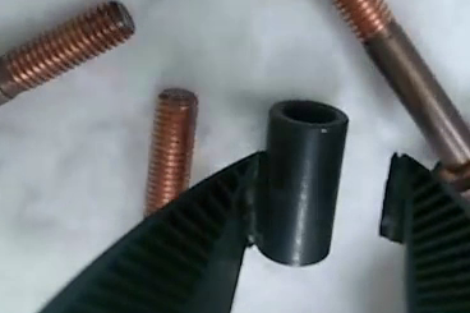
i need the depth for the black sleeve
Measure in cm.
12.2

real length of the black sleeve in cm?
3.7

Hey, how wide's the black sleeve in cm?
1.7

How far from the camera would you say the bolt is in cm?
12.2

